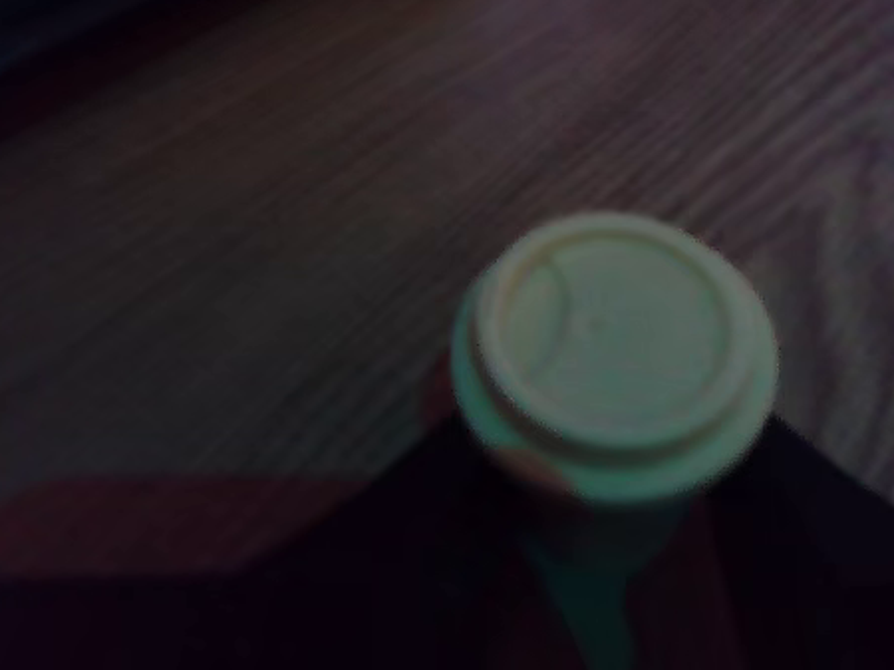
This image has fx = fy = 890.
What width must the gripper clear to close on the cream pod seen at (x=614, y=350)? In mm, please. 35 millimeters
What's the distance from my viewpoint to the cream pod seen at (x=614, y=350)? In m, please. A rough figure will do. 0.10 meters
